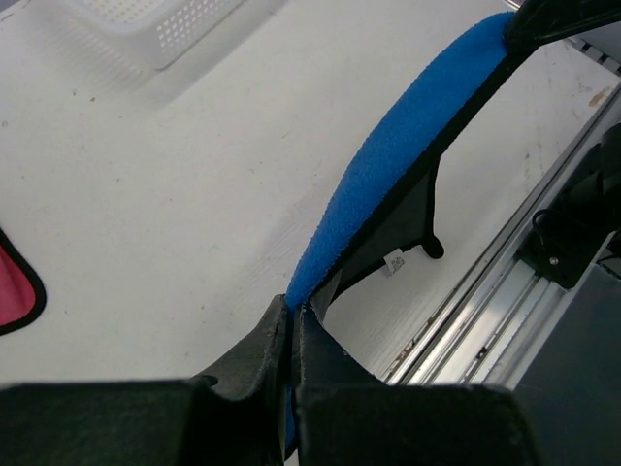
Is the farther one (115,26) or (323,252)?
(115,26)

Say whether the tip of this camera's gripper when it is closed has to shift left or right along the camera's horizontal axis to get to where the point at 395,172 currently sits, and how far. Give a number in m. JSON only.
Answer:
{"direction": "right", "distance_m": 0.040}

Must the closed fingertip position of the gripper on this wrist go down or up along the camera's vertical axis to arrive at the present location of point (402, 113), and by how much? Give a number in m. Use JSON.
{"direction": "up", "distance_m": 0.081}

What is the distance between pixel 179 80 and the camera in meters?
0.50

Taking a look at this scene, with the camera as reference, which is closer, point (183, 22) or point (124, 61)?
point (183, 22)

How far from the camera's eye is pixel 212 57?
51.0 centimetres

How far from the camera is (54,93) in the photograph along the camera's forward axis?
1.583ft

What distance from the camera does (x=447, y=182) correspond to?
1.532 ft

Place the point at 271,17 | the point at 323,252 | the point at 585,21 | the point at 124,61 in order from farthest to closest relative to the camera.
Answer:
the point at 271,17
the point at 124,61
the point at 585,21
the point at 323,252

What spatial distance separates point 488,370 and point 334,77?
405 millimetres

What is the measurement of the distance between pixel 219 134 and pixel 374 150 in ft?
1.16

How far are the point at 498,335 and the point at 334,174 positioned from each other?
26.0 cm

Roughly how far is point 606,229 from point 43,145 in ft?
2.19

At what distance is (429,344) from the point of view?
1.325ft

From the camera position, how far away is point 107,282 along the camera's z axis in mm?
411

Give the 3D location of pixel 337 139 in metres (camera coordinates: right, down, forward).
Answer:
(0.026, -0.122, 0.479)

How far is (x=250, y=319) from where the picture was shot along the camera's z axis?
405mm

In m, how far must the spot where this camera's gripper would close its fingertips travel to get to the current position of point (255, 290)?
0.28

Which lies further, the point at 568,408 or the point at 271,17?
the point at 271,17

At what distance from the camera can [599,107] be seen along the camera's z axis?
0.51m

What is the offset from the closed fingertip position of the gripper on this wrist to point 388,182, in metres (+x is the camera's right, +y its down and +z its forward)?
(0.037, -0.046, 0.005)

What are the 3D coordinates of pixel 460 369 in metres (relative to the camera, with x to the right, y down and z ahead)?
(0.151, 0.140, 0.395)

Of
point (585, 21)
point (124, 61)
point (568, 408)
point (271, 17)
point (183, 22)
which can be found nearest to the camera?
point (585, 21)

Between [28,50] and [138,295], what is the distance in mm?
378

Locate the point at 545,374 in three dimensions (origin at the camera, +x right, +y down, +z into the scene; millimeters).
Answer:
(243, 146, 397)

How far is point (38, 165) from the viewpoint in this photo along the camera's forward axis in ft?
1.48

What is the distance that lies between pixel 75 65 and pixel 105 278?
29.9 cm
